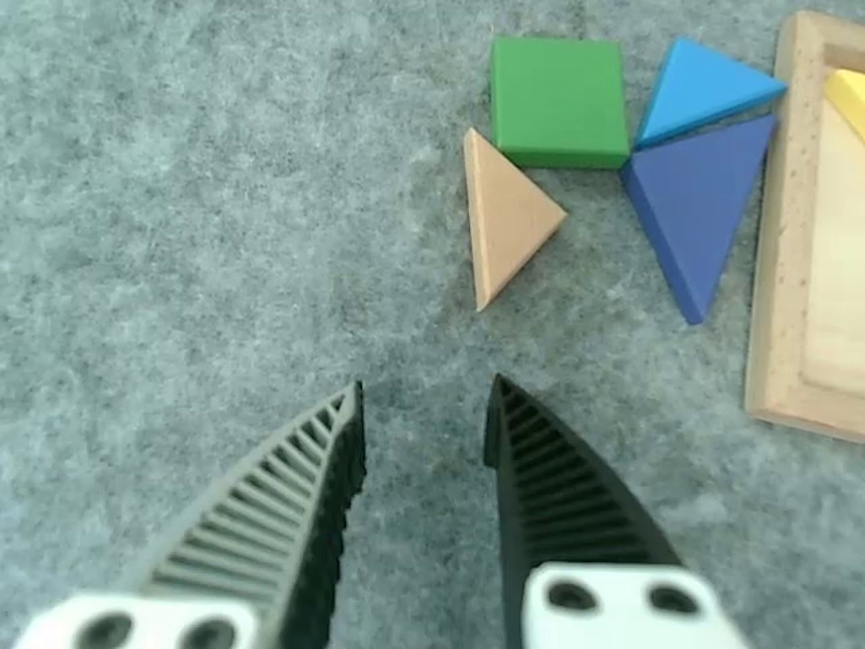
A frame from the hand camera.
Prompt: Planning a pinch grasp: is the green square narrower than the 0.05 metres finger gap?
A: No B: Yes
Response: B

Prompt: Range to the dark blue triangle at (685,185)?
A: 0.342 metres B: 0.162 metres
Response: B

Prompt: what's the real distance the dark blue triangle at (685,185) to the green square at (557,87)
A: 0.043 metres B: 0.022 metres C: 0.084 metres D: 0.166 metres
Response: A

